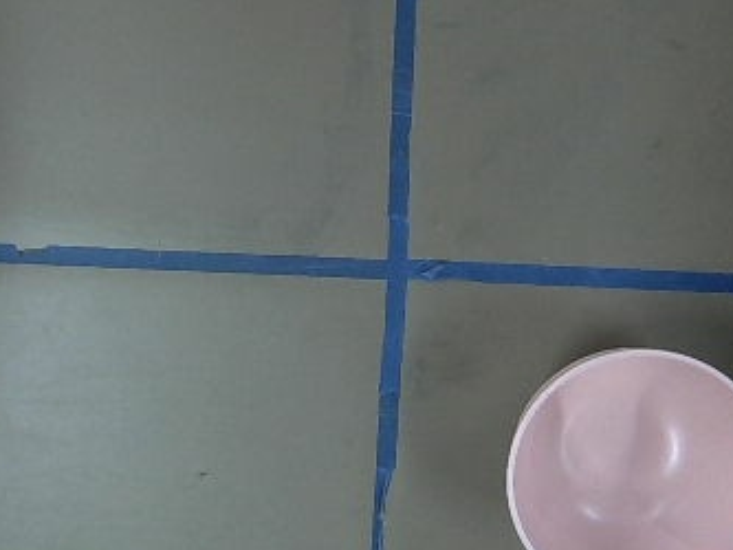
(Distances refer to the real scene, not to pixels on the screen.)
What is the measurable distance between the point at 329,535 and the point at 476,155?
0.207m

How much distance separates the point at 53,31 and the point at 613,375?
0.320 m

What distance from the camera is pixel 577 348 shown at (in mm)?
513

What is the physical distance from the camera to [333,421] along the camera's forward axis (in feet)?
1.702

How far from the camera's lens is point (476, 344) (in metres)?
0.512

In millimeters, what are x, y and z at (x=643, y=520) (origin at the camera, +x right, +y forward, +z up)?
(138, 519, -122)

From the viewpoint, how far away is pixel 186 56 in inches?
19.26

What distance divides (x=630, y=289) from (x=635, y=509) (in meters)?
0.111

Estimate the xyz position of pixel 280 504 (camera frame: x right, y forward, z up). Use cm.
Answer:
(-4.4, 52.6, -11.7)

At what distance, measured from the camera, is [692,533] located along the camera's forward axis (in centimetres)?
50.2

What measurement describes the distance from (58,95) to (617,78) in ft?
0.889

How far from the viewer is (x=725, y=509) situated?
0.492 meters

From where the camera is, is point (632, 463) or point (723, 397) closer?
point (723, 397)

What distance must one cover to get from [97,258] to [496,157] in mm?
203

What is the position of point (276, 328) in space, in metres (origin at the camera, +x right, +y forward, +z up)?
(-0.045, 0.511, -0.027)

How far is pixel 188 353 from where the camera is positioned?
51.3 cm

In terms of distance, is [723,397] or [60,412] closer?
[723,397]

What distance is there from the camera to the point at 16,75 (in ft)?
1.612

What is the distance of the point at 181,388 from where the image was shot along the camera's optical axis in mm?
516

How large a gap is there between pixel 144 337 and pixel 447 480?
0.555ft
